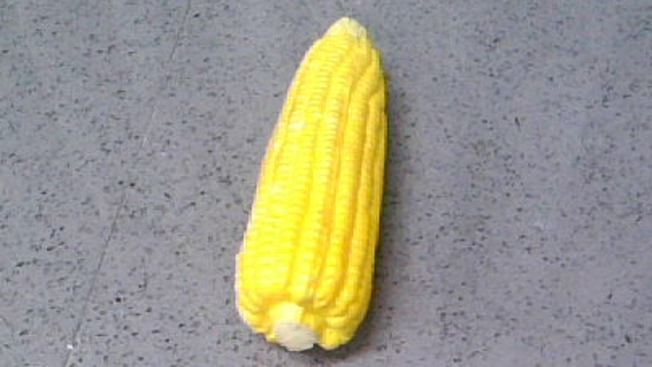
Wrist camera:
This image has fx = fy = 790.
The physical width of the corn comes out to 49mm.
By my estimate, the corn is 282mm from the camera.
